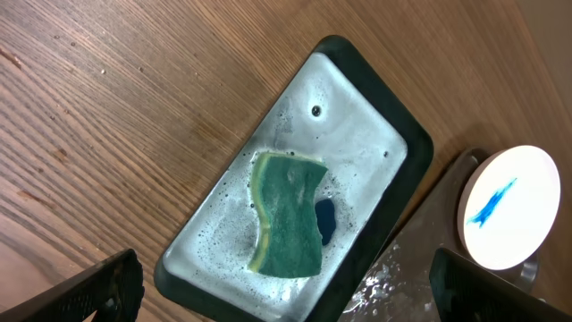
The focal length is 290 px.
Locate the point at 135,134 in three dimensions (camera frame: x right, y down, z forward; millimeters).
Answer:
(-126, -23, 241)

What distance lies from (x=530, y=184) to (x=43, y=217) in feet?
2.001

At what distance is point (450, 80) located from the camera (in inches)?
15.35

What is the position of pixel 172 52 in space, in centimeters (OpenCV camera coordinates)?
(-9.9, -9.4, 24.8)

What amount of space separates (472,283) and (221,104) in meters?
0.238

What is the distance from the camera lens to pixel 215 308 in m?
0.272

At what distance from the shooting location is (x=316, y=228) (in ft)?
0.926

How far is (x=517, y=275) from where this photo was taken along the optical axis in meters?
0.484

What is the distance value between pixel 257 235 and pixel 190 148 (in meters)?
0.105

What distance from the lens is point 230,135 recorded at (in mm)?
273

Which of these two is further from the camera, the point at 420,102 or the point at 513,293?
the point at 420,102

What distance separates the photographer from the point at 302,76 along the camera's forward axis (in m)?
0.295

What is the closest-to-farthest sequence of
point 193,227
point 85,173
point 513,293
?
point 513,293 < point 85,173 < point 193,227

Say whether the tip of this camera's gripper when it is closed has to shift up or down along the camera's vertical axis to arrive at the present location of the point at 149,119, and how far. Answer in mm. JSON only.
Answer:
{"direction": "up", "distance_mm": 70}

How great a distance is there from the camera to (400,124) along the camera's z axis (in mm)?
350

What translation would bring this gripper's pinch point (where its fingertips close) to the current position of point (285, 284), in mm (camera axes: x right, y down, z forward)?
(-1, 95, 207)

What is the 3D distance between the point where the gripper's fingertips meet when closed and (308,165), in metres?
0.180

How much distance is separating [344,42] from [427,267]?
31.4 centimetres

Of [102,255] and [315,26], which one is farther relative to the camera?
[315,26]

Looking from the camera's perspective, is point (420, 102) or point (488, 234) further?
point (488, 234)

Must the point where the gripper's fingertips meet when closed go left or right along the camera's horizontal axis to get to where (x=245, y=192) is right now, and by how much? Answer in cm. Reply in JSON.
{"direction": "left", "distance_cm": 3.9}

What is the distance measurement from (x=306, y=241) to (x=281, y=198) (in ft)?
0.163

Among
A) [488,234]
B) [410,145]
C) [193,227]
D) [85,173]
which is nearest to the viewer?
[85,173]

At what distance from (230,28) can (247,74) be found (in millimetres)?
44

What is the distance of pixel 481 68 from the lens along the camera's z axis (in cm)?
41.4

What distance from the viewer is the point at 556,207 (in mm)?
458

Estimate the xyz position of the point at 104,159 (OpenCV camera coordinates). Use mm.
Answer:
(-148, -2, 233)
